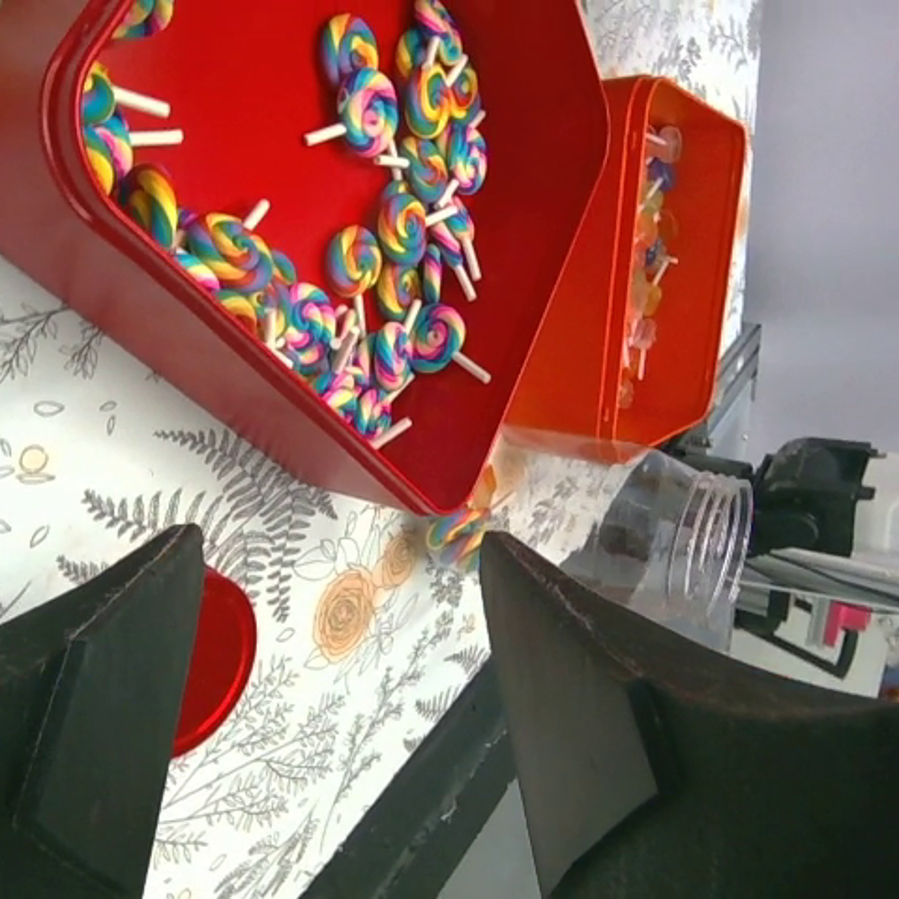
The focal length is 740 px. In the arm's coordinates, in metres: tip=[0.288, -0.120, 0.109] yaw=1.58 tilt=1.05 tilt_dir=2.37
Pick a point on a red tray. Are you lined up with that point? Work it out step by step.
Red tray: at (235, 66)
Going straight down, the gripper lands at: (85, 473)
Gap right in the image ≈ 0.054 m
Gap up in the image ≈ 0.117 m
Image right, in the arm's axes = (cos(yaw), sin(yaw)) = (cos(1.58), sin(1.58)) = (-0.009, 1.000)
Image up, in the arm's axes = (-sin(yaw), cos(yaw)) = (-1.000, -0.009)
Move = gap right × image right + gap up × image up = 0.054 × (-0.009, 1.000) + 0.117 × (-1.000, -0.009) = (-0.117, 0.053) m
New position = tip + move = (0.288, -0.120) + (-0.117, 0.053) = (0.171, -0.067) m
Length of the move = √((-0.117)² + 0.053²) = 0.128 m
Lined up (within 0.02 m)? 0.128 ≥ 0.02, so no
